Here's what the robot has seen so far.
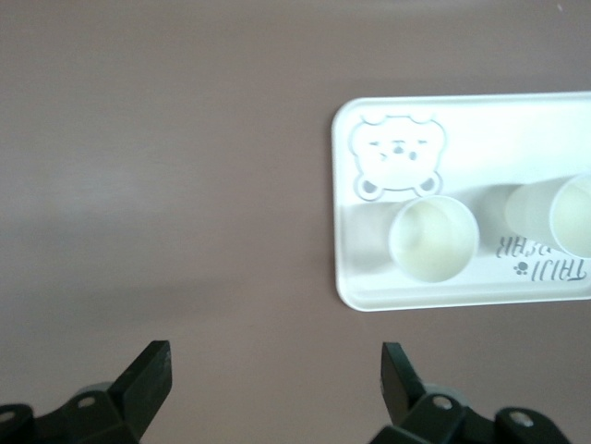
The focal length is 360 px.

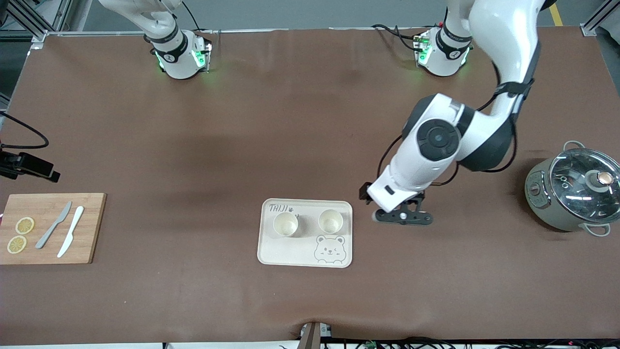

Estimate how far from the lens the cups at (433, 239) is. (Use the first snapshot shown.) 38.6 cm
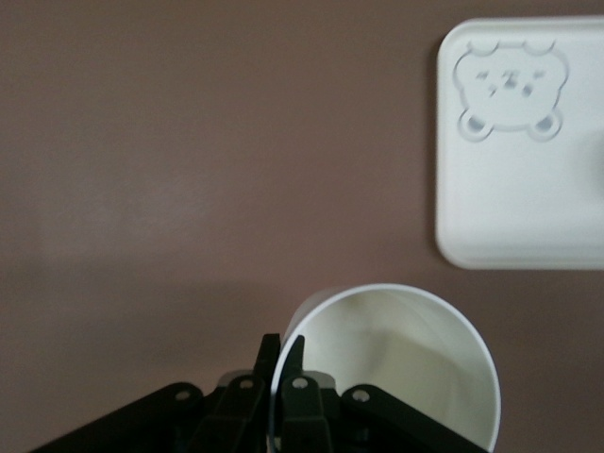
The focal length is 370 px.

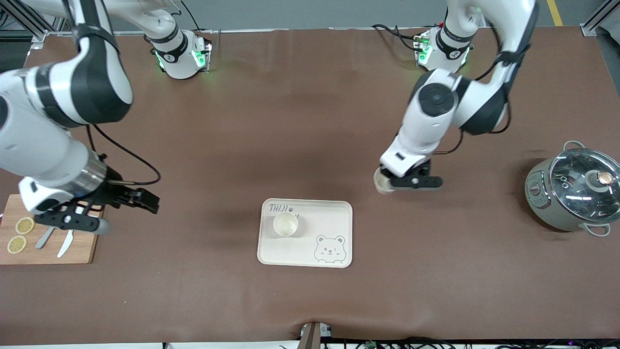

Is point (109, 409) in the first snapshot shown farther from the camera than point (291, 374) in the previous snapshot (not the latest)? no
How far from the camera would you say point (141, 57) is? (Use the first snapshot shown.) 35.8 cm
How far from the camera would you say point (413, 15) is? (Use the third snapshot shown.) 33.8 cm
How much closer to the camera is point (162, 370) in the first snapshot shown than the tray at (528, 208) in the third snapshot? 18.9 cm
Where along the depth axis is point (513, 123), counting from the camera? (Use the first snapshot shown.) 37.8 cm
